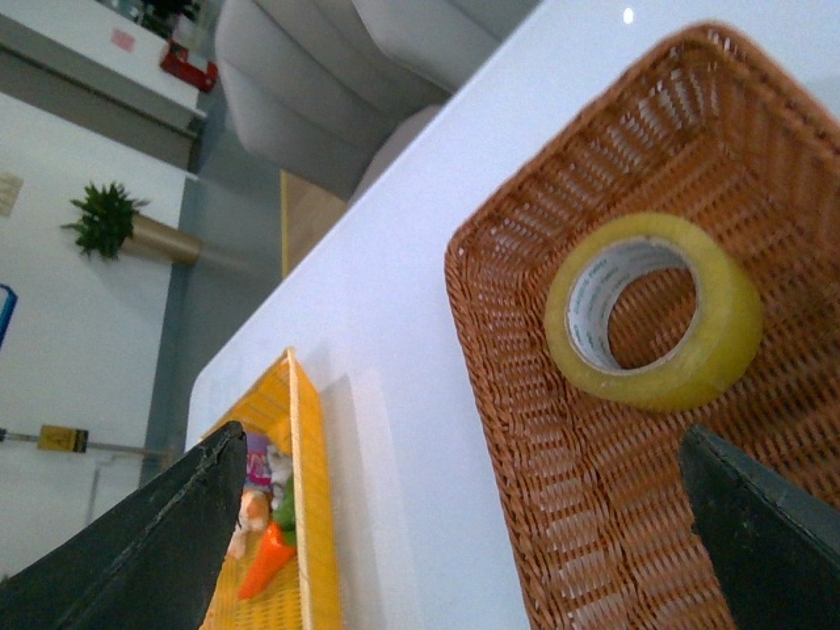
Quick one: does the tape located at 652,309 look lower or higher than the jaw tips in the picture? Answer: In the picture, the tape located at 652,309 appears higher than the jaw tips.
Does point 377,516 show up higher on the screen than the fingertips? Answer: No.
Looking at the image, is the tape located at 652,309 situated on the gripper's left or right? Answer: Hmm, right.
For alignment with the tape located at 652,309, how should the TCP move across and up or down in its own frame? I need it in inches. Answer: It's 5.6 in right and 3.7 in down in the gripper's frame.
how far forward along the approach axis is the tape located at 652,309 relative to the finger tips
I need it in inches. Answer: 8.7 in from the fingertips.
